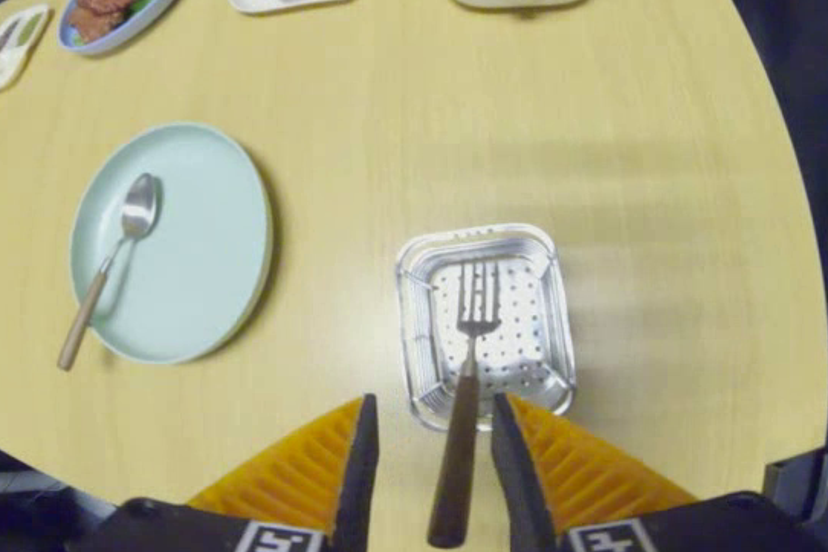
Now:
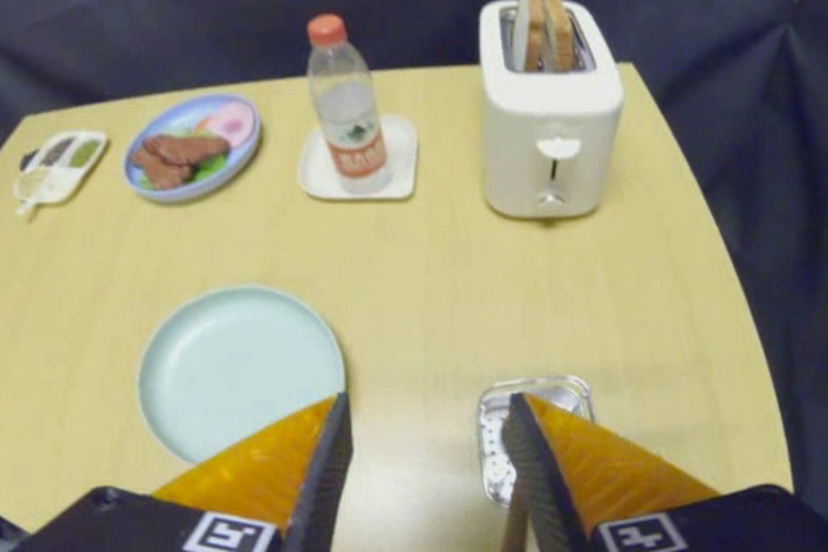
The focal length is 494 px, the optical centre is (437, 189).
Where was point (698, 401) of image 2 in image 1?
[720, 255]
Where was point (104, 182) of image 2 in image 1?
[46, 52]
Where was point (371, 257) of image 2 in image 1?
[308, 72]
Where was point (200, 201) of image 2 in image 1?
[131, 44]
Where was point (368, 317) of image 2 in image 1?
[302, 143]
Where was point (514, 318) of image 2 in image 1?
[478, 134]
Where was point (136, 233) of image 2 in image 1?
[73, 94]
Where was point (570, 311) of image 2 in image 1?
[551, 124]
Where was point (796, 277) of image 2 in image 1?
out of view
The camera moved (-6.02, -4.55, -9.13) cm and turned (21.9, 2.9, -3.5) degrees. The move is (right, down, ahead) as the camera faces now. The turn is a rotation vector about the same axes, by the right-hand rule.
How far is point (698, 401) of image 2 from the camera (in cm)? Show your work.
Same point in image 1: (720, 255)
Lens distortion: too large to triangulate
Estimated depth ~ 34.4 cm
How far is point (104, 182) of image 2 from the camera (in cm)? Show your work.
Same point in image 1: (46, 52)
Lens distortion: too large to triangulate
Estimated depth ~ 60.7 cm
